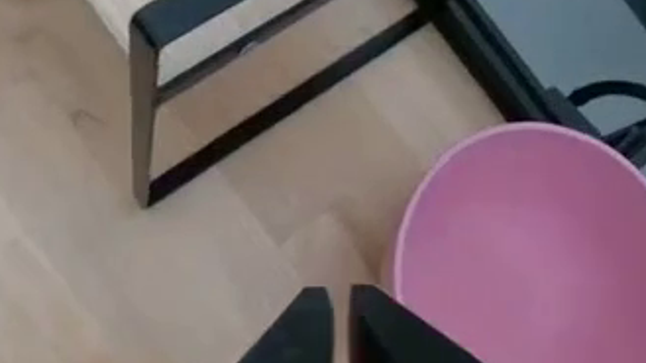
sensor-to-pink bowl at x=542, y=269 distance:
13.7 inches
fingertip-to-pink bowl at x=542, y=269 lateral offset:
5.4 inches to the right
